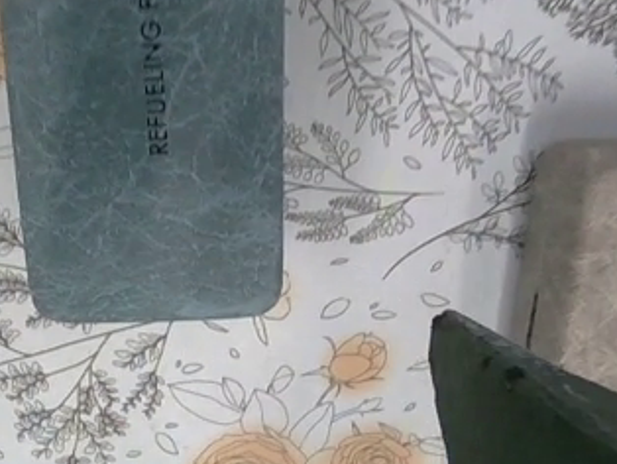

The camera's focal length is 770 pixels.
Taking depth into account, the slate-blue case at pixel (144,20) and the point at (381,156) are 8.5 centimeters apart.
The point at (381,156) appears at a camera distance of 22.7 centimeters.
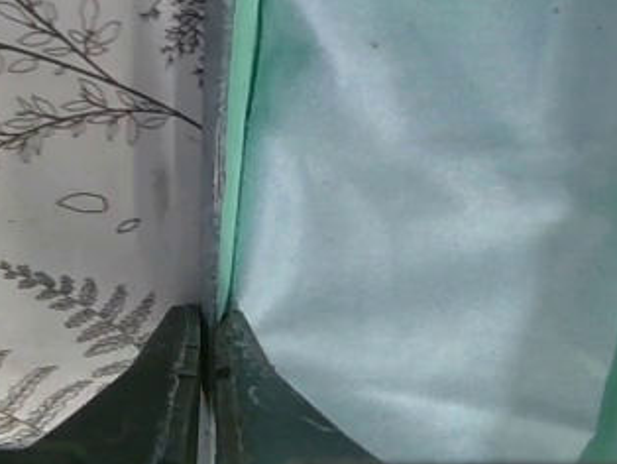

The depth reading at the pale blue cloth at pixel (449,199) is 14.2 centimeters.
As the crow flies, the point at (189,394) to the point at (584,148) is 8.7 centimeters.
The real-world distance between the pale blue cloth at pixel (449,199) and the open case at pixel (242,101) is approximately 4.2 centimeters.
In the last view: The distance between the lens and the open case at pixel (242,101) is 12.7 centimeters.
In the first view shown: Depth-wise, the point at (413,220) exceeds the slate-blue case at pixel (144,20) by 6.3 centimeters.
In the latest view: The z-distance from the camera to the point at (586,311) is 15.7 centimeters.
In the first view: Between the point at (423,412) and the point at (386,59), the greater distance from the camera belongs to the point at (423,412).
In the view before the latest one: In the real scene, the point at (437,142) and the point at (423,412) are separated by 8.9 centimeters, point to point.
